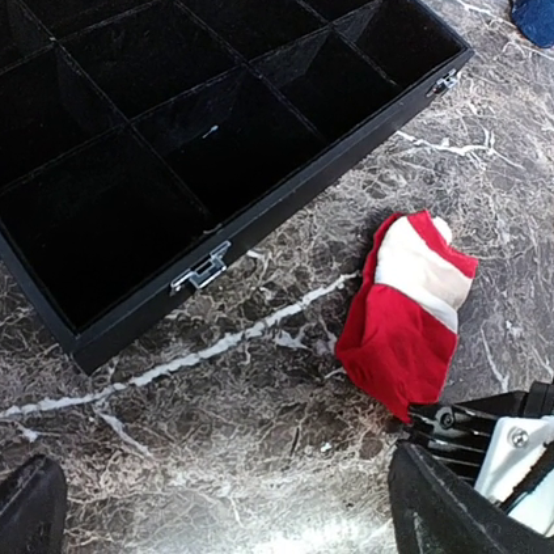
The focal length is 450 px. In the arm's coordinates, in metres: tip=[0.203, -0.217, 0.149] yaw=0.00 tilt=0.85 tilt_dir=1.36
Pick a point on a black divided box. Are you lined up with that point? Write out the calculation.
Black divided box: at (138, 94)
Going straight down, the gripper lands at: (163, 449)
Gap right in the picture ≈ -0.027 m
Gap up in the picture ≈ 0.218 m
Picture right, in the arm's axes = (cos(yaw), sin(yaw)) = (cos(0.00), sin(0.00)) = (1.000, 0.000)
Picture up, in the arm's axes = (-sin(yaw), cos(yaw)) = (0.000, 1.000)
Move = gap right * picture right + gap up * picture up = -0.027 * (1.000, 0.000) + 0.218 * (0.000, 1.000) = (-0.027, 0.218) m
New position = tip + move = (0.203, -0.217) + (-0.027, 0.218) = (0.176, 0.001) m
Distance to move = sqrt((-0.027)^2 + 0.218^2) = 0.220 m
Lined up (within 0.02 m)? 0.220 >= 0.02, so no
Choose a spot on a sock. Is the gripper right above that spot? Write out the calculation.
Sock: at (396, 345)
Going straight down, the gripper lands at: (163, 449)
Gap right in the picture ≈ 0.127 m
Gap up in the picture ≈ 0.053 m
Picture right, in the arm's axes = (cos(yaw), sin(yaw)) = (cos(0.00), sin(0.00)) = (1.000, 0.000)
Picture up, in the arm's axes = (-sin(yaw), cos(yaw)) = (0.000, 1.000)
Move = gap right * picture right + gap up * picture up = 0.127 * (1.000, 0.000) + 0.053 * (0.000, 1.000) = (0.127, 0.053) m
New position = tip + move = (0.203, -0.217) + (0.127, 0.053) = (0.330, -0.164) m
Distance to move = sqrt(0.127^2 + 0.053^2) = 0.138 m
Lined up (within 0.02 m)? 0.138 >= 0.02, so no
